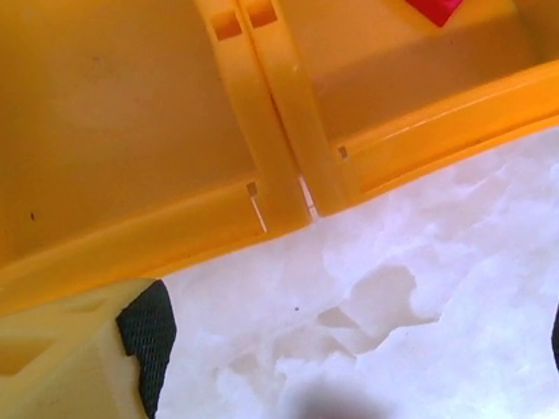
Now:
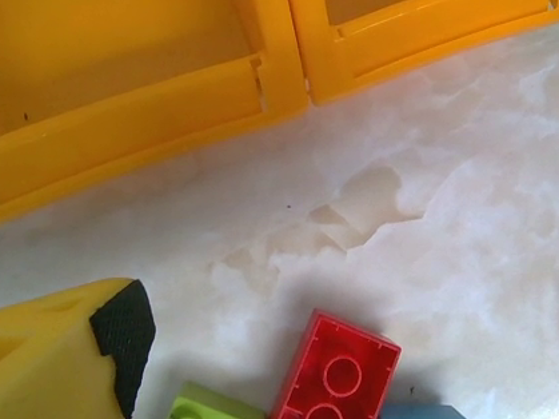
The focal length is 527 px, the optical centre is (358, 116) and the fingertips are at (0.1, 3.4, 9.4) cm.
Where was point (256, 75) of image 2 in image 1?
[252, 202]
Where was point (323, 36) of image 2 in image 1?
[324, 158]
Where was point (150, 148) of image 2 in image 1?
[147, 272]
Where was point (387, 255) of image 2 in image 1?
[399, 361]
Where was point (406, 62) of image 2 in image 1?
[420, 171]
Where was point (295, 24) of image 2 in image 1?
[292, 152]
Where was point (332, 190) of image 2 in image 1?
[343, 290]
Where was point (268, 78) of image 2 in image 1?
[265, 202]
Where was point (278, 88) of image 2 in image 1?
[277, 210]
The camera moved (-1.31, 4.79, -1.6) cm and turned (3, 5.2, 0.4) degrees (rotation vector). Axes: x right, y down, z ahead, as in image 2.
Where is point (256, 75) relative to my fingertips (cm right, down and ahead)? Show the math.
Match in image 1: (252, 202)
Lens distortion: small
Without the rotation = (252, 202) rotated by (-3, -5.2, -0.4) degrees = (201, 234)
Parallax in y = 234 - 75 = 159 px
Pixels from centre = 234 - 116 = 118 px
Depth = (focal length * move down - pixels from centre * move ahead) / parallax = (527 * 4.79 - 118 * (-1.6)) / 159 = (2524.33 - (-188.8)) / 159 = 2713.13 / 159 = 17.1 cm
Right of the camera = (x - centre x) * depth / focal length = (256 - 358) * 17.1 / 527 = -3.3 cm
Down from the camera = (y - centre y) * depth / focal length = (75 - 116) * 17.1 / 527 = -1.3 cm
From the fingertips = (right, down, depth) - fingertips = (-3.3, -1.3, 17.1) - (0.1, 3.4, 9.4) = (-3.4, -4.7, 7.7) cm
Is that point where the fingertips would close? no
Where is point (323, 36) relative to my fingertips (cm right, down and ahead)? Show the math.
Match in image 1: (324, 158)
Lens distortion: small
Without the rotation = (324, 158) rotated by (-3, -5.2, -0.4) degrees = (276, 187)
Parallax in y = 187 - 36 = 151 px
Pixels from centre = 187 - 116 = 71 px
Depth = (focal length * move down - pixels from centre * move ahead) / parallax = (527 * 4.79 - 71 * (-1.6)) / 151 = (2524.33 - (-113.6)) / 151 = 2637.93 / 151 = 17.5 cm
Right of the camera = (x - centre x) * depth / focal length = (323 - 358) * 17.5 / 527 = -1.2 cm
Down from the camera = (y - centre y) * depth / focal length = (36 - 116) * 17.5 / 527 = -2.7 cm
From the fingertips = (right, down, depth) - fingertips = (-1.2, -2.7, 17.5) - (0.1, 3.4, 9.4) = (-1.3, -6.1, 8.1) cm
Is that point where the fingertips would close? no
